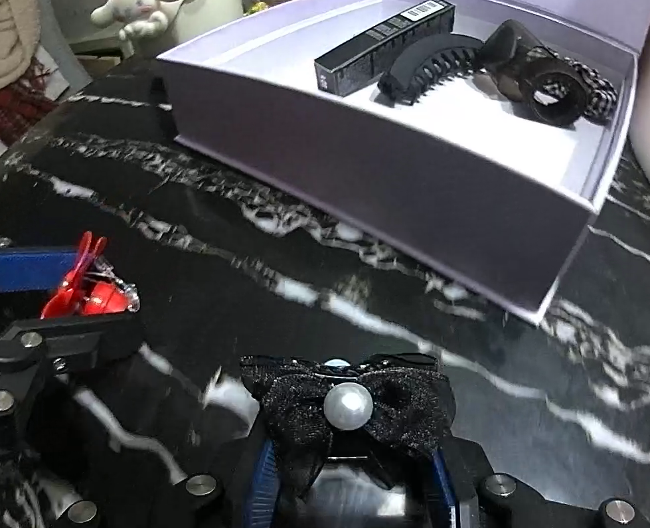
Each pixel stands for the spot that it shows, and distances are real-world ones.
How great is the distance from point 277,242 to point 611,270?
15.3 centimetres

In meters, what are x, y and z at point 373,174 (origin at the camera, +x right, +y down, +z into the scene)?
(0.018, -0.034, 0.152)

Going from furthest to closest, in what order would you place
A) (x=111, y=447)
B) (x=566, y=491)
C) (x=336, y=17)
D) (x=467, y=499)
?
(x=336, y=17)
(x=111, y=447)
(x=566, y=491)
(x=467, y=499)

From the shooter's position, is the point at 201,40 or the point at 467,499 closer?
the point at 467,499

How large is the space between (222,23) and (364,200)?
0.221 m

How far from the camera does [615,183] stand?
0.637 ft

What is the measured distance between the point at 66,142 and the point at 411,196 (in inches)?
10.77

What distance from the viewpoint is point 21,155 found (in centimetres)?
27.0

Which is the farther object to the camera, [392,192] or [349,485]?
[392,192]

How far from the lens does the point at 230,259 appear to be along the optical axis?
17.3 centimetres

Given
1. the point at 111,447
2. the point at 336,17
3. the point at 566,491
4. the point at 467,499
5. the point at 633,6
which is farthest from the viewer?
the point at 336,17

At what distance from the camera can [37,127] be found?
0.298 m

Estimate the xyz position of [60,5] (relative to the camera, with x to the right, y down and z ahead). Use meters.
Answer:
(-0.738, -0.728, 0.784)

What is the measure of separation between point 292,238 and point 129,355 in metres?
0.084

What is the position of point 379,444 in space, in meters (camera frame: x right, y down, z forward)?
(0.013, 0.045, 0.095)

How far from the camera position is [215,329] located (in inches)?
5.94

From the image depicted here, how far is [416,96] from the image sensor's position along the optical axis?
233 millimetres

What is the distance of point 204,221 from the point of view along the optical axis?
0.189m

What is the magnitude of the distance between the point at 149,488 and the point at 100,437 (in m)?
0.029

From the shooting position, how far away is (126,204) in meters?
0.205

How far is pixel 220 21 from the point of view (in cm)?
27.3

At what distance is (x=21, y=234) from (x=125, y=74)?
0.216m

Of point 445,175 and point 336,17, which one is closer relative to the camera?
point 445,175
